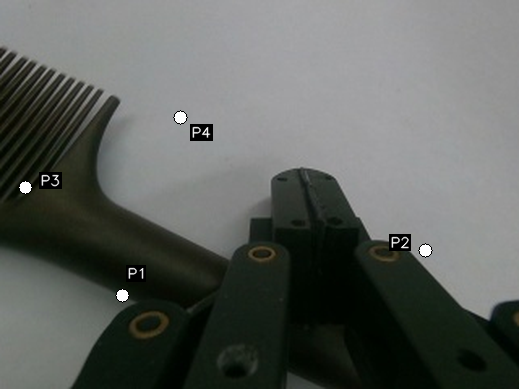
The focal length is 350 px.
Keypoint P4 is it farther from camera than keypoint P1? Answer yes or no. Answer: yes
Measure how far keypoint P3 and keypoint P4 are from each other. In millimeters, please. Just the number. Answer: 48
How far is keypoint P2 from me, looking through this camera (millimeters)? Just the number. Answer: 124
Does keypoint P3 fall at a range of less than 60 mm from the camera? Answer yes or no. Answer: no
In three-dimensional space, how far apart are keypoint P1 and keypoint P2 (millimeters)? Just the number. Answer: 101
